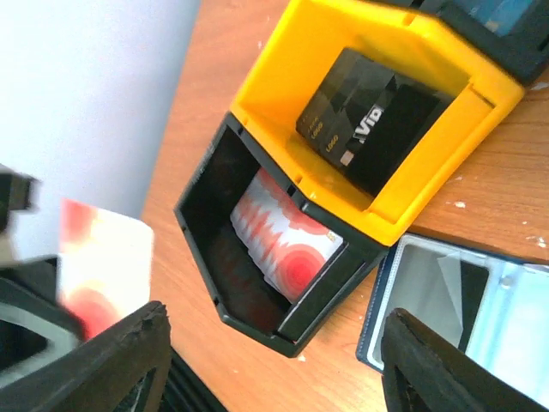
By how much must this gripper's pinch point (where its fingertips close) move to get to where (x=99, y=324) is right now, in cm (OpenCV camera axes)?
(-8.1, 2.2, 5.7)

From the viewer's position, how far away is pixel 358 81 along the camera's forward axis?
0.29m

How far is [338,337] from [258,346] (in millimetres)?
97

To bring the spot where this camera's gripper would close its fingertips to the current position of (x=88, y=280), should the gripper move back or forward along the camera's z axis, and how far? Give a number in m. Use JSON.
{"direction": "forward", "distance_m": 0.056}

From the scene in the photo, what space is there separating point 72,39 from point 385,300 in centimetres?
62.0

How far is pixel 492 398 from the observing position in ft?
0.17

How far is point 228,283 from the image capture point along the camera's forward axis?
0.952ft

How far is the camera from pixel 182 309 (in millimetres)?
444

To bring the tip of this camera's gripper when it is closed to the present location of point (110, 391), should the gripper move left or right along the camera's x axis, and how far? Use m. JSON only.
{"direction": "left", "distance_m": 0.031}

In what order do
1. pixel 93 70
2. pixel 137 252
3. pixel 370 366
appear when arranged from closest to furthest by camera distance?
pixel 137 252
pixel 370 366
pixel 93 70

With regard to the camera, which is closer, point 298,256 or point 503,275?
point 503,275

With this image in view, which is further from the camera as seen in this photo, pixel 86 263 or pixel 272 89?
pixel 272 89

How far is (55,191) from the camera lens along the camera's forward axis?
0.57 metres

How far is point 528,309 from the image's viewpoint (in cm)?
18.2

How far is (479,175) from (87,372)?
0.781 ft

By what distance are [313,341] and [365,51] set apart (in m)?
0.25

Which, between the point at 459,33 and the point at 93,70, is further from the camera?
the point at 93,70

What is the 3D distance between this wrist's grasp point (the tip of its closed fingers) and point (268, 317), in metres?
0.19

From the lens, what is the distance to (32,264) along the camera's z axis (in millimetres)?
199

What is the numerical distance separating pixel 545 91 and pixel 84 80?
63.0cm

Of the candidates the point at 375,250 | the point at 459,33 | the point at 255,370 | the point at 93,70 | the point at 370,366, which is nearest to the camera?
the point at 459,33

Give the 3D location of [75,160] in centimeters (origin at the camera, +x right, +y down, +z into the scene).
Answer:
(-34.9, -7.7, 58.2)

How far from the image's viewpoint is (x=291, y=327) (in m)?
0.26

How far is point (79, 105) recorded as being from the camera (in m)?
0.57

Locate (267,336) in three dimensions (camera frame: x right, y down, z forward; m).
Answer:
(-0.005, 0.102, 0.258)

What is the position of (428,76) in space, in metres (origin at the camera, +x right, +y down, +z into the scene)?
(0.109, -0.090, 0.235)

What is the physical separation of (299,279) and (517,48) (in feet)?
0.72
